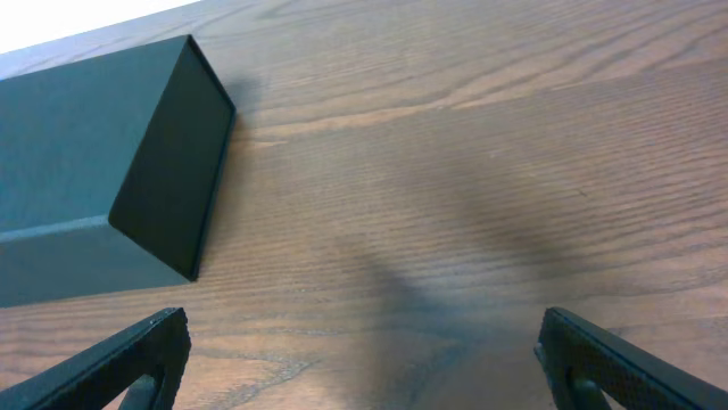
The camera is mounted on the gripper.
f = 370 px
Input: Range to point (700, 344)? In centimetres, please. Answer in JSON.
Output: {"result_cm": 17.1}
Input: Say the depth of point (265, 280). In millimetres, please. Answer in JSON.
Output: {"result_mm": 242}
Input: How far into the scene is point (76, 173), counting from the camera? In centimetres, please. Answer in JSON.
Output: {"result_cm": 21.8}
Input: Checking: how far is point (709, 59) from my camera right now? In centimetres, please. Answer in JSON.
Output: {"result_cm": 27.0}
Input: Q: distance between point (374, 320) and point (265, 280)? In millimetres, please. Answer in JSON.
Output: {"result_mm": 79}
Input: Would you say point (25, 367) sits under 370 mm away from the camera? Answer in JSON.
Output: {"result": true}
